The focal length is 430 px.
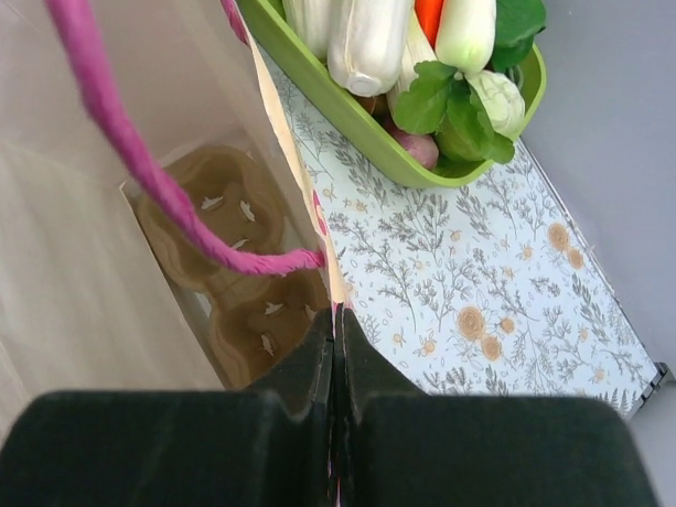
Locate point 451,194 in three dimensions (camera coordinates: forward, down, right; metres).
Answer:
(0.546, -0.074, 0.143)

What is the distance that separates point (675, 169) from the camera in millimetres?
503

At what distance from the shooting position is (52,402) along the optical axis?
0.111 feet

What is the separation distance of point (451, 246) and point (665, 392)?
427mm

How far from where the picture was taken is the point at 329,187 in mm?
483

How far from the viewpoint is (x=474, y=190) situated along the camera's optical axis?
56.2 centimetres

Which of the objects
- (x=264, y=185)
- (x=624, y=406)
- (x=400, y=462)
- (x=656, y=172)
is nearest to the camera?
(x=400, y=462)

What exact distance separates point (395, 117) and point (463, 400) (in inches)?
14.70

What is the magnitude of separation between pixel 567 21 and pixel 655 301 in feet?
1.298

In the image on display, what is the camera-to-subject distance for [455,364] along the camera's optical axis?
19.58 inches

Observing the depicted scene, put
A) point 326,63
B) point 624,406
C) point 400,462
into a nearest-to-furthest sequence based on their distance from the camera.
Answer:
point 400,462, point 326,63, point 624,406

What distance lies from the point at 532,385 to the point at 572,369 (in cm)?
7.6

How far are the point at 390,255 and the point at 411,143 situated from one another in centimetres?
12.5

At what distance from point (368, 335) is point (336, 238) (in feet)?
0.361

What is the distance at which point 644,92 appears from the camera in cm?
48.9

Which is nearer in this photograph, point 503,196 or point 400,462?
point 400,462

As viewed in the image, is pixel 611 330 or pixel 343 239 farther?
pixel 611 330

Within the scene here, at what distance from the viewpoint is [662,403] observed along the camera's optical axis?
2.035ft

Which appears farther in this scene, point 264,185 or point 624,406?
point 624,406

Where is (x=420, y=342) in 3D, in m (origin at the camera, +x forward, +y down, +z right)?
(0.486, 0.100, 0.093)

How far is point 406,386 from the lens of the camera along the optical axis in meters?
0.083

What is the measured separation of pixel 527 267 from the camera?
0.569m

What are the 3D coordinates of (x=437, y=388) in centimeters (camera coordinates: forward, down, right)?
(48.2, 15.2, 11.1)
